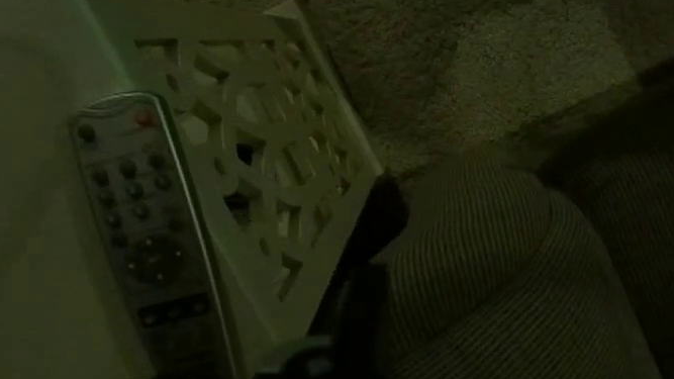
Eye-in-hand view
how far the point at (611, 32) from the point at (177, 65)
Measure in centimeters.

Somewhere around 73.4cm.

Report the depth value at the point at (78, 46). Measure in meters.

Roughly 0.374m from the viewpoint.

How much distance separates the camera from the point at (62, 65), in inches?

Roughly 14.8in from the viewpoint.

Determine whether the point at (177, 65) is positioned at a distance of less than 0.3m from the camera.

no

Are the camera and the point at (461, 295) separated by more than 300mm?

yes

